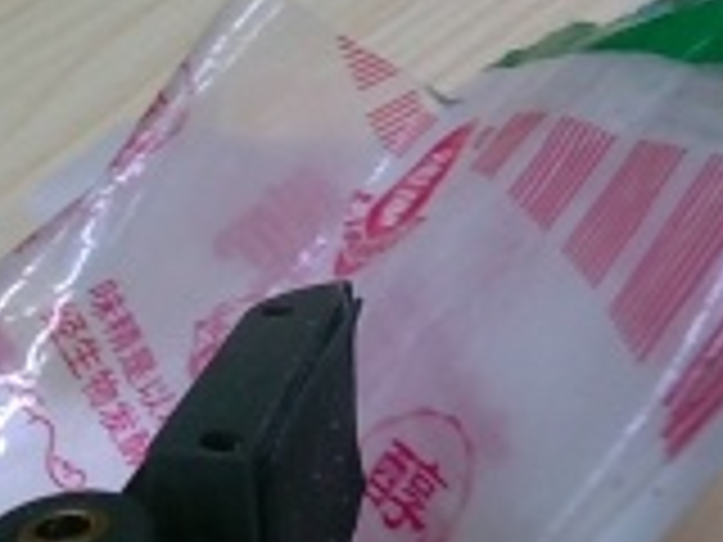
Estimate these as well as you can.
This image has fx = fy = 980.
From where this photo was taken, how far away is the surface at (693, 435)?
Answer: 9.0cm.
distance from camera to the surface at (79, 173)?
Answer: 23.9cm.
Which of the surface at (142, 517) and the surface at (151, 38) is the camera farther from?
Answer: The surface at (151, 38).
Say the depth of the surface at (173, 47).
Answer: 25.8cm.
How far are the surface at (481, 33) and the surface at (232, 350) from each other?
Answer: 15.6cm.
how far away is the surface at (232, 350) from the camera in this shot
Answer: 9.4cm.
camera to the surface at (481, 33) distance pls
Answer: 23.1cm.
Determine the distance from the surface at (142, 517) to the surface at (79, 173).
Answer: 17.6cm.
